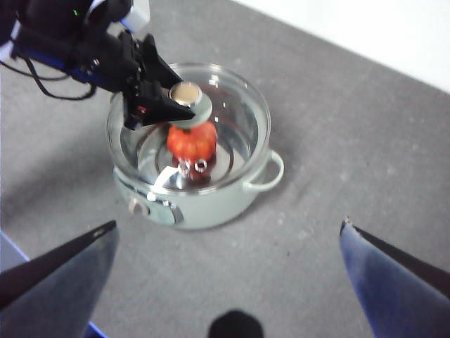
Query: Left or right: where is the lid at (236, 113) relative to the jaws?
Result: Right.
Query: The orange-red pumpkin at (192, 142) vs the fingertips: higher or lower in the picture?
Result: Higher.
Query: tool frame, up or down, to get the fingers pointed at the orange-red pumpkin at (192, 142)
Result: Down.
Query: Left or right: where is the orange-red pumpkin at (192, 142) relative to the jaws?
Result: Left.
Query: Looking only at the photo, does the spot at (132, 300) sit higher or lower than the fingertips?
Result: Lower.
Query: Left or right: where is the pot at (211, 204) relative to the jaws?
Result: Left.
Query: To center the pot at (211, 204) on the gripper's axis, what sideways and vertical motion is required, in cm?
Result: 2.6 cm to the left, 13.1 cm down.
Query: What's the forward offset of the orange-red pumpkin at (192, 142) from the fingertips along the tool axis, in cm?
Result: Approximately 34.9 cm.
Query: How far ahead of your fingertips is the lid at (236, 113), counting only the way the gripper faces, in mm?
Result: Approximately 415 mm.
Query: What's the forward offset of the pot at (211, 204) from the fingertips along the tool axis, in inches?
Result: Approximately 10.6 in.
